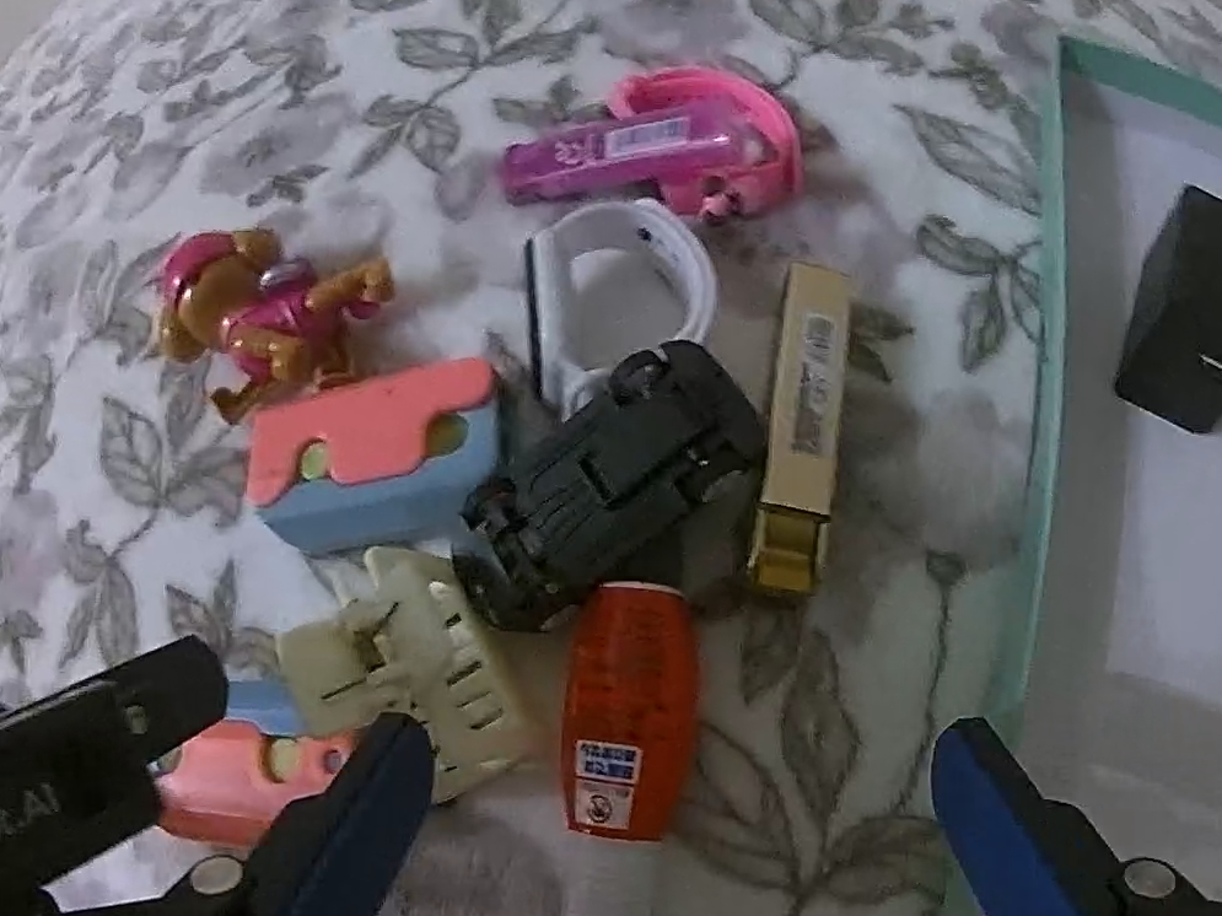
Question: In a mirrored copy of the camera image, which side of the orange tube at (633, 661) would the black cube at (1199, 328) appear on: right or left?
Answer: left

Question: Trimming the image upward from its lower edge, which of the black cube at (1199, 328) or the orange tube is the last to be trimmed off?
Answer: the black cube

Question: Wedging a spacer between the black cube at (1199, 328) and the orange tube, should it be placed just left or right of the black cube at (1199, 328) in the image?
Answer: left

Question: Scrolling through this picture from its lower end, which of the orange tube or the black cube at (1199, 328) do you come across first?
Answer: the orange tube

